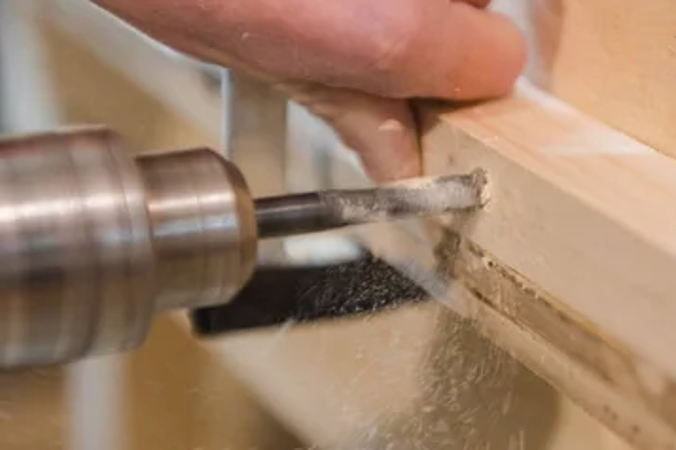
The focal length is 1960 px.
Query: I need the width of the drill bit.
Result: The span of the drill bit from edge to edge is 0.3 inches.
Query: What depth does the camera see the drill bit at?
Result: The camera sees the drill bit at a depth of 17.5 inches.
